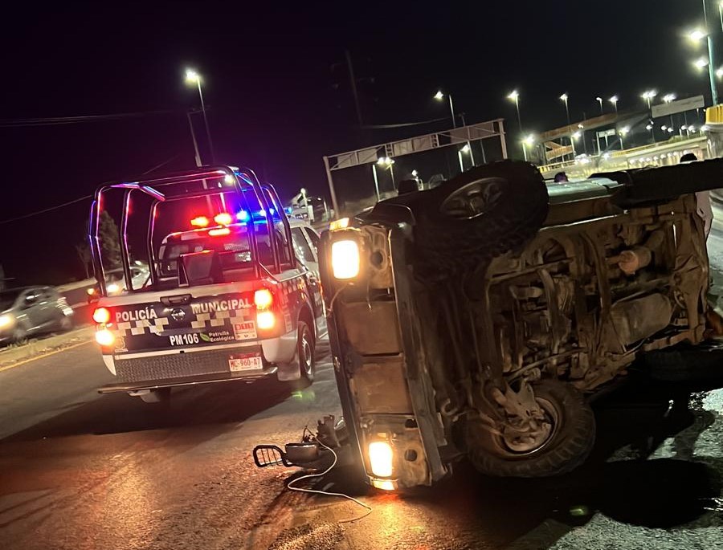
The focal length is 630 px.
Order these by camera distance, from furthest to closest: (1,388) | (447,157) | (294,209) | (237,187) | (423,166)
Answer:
1. (423,166)
2. (447,157)
3. (294,209)
4. (1,388)
5. (237,187)

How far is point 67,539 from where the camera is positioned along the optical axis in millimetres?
4195

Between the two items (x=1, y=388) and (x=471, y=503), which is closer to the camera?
(x=471, y=503)

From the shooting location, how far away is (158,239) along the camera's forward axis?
9281mm

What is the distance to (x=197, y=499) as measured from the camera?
449cm

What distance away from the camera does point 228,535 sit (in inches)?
152

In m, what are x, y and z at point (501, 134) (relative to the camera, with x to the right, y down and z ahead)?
(6.73, -6.75, 30.39)

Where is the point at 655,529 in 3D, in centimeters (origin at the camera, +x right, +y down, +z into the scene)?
(147, 127, 316)

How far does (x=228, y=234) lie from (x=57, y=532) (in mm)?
4612

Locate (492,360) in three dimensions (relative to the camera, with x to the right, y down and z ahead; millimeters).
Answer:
(762, 497, 3695)

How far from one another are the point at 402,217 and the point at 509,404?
4.18 ft

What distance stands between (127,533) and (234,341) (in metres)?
2.46

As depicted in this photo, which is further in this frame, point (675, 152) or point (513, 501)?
point (675, 152)

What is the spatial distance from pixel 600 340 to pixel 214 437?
3.52 metres

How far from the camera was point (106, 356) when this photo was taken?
6.68 metres

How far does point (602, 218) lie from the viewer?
436 centimetres

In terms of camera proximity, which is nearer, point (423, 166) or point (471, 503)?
point (471, 503)

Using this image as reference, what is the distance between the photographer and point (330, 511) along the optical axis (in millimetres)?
3910

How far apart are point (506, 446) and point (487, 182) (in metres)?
1.63

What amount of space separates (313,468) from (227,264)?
14.4ft

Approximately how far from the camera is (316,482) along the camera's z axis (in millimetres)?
4363

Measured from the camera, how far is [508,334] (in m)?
3.94

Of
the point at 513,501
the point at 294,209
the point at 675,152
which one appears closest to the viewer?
the point at 513,501
